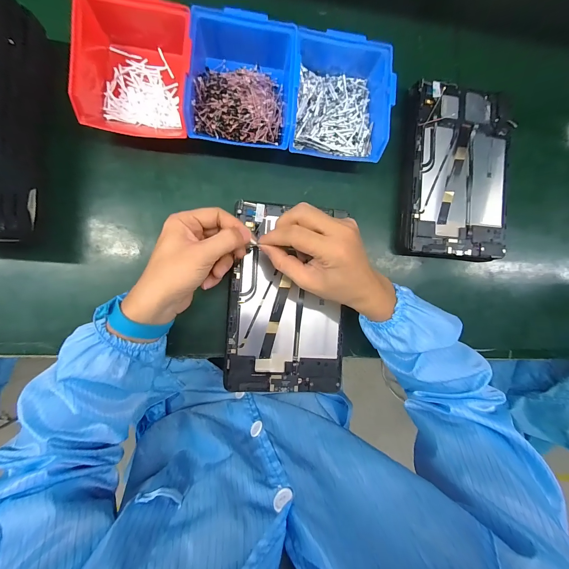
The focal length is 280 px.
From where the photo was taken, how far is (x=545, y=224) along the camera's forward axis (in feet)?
1.44

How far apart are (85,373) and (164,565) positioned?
0.16m

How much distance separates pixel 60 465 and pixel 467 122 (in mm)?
637

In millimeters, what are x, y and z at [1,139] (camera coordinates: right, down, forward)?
(-277, -143, 273)

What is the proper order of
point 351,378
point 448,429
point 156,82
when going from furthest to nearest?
point 351,378, point 156,82, point 448,429

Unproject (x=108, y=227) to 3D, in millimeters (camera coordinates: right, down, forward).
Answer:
(-224, -73, 356)

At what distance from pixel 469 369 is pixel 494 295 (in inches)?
6.32

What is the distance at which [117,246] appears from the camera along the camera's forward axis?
357 mm

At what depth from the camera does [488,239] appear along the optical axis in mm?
401

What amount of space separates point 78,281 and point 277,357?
266mm

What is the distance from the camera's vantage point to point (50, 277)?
341 mm

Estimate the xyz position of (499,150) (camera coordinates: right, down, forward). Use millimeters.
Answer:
(313, -194, 405)

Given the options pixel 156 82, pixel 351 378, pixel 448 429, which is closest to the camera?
pixel 448 429

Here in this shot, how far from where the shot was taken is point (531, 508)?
0.24 m

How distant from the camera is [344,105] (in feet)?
1.23

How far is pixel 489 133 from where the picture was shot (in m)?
0.40

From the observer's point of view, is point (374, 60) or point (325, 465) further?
point (374, 60)

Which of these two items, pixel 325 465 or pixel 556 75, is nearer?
pixel 325 465

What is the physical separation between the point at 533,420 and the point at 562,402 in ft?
0.44

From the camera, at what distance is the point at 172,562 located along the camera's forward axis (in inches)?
8.00

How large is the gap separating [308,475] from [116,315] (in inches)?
9.79

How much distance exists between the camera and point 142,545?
0.21 meters

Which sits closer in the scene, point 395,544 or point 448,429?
point 395,544
